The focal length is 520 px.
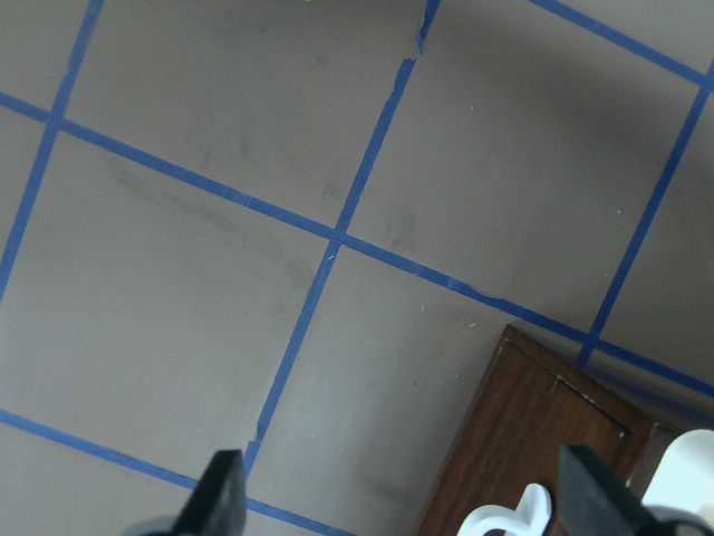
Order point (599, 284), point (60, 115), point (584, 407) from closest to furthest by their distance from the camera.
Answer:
point (584, 407) → point (60, 115) → point (599, 284)

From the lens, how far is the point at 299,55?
0.407 meters

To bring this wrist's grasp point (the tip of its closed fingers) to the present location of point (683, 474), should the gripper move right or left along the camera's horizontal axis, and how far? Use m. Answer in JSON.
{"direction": "right", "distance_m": 0.133}

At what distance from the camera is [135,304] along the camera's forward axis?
1.384 ft

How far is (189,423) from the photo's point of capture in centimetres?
43.6

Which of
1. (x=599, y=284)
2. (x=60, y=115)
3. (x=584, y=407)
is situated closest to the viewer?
(x=584, y=407)

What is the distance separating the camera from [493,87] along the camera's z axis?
41.9 cm

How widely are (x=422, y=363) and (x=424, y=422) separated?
5.3 centimetres

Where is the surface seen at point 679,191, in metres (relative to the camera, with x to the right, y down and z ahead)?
(0.270, -0.062, 0.438)

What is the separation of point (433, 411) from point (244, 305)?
18.6 cm

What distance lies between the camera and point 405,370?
0.442 m

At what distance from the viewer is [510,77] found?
0.418m

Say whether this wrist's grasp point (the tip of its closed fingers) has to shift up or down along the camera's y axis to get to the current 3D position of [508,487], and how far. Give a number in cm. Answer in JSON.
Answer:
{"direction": "down", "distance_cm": 8.3}

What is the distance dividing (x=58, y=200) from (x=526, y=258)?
0.384 m

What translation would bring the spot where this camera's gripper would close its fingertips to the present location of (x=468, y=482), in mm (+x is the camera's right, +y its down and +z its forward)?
(68, 105, 230)

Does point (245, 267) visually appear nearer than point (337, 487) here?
Yes

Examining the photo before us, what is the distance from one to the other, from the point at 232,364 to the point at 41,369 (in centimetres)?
15.6

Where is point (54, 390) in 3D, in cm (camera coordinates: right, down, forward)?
(-25.7, 10.4, 42.6)

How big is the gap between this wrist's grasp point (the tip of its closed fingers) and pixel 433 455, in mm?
317

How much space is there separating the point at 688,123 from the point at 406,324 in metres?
0.292

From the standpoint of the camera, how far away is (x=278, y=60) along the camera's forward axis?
406mm

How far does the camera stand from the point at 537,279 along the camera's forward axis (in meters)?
0.440

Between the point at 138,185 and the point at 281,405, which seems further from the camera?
the point at 281,405

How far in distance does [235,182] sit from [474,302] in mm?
221

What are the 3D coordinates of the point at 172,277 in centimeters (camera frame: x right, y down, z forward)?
(-15.6, 1.0, 42.1)

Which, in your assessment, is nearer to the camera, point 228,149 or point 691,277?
point 228,149

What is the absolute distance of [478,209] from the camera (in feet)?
1.409
